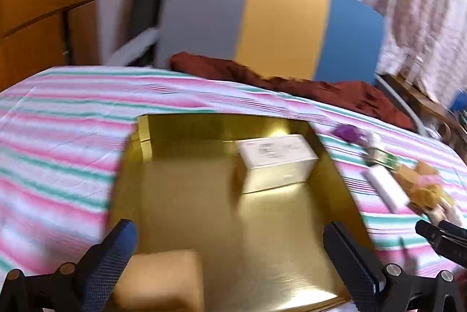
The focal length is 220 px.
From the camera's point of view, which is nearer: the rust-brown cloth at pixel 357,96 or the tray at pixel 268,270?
tray
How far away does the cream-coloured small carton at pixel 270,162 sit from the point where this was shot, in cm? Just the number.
27.3
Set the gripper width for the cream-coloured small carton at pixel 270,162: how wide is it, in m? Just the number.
0.068
